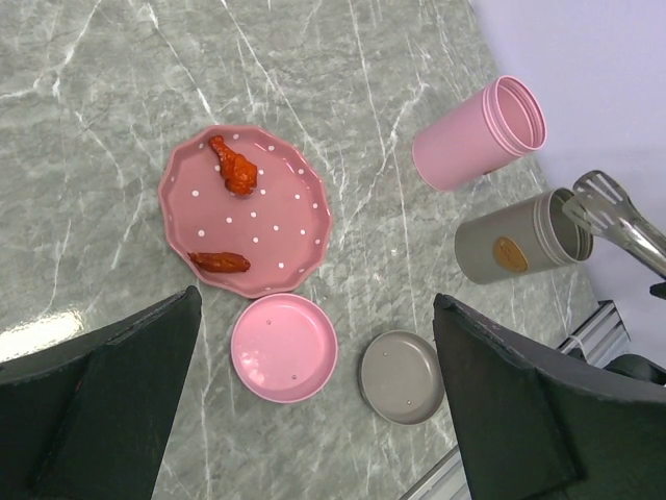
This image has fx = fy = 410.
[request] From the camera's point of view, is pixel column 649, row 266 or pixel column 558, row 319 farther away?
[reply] pixel column 558, row 319
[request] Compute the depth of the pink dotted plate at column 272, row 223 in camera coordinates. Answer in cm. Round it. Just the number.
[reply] 47
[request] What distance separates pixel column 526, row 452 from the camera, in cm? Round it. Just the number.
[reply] 8
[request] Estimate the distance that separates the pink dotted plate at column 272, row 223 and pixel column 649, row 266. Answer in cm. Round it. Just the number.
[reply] 45
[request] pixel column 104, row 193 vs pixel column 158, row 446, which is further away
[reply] pixel column 104, row 193
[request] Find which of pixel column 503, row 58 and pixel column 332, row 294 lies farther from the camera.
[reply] pixel column 503, row 58
